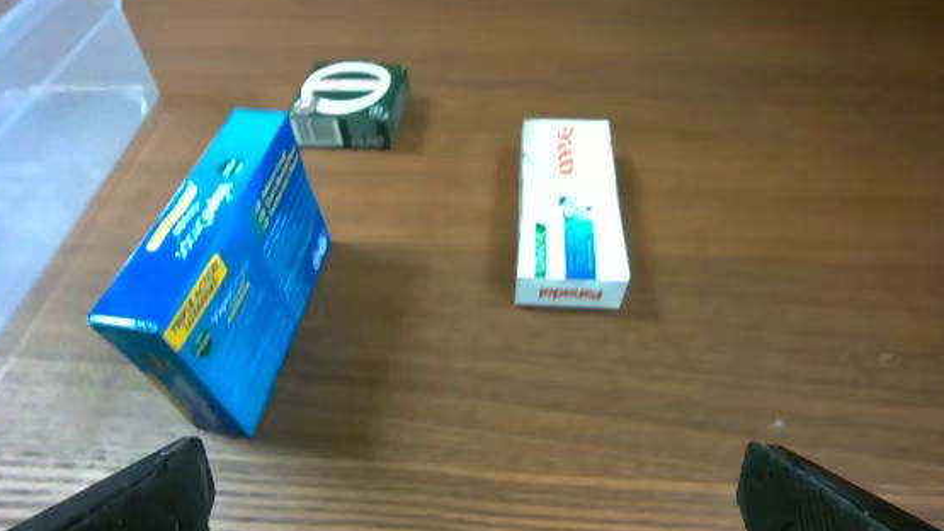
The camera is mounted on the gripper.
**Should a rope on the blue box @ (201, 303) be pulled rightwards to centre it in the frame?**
yes

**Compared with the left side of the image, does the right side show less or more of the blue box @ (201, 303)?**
less

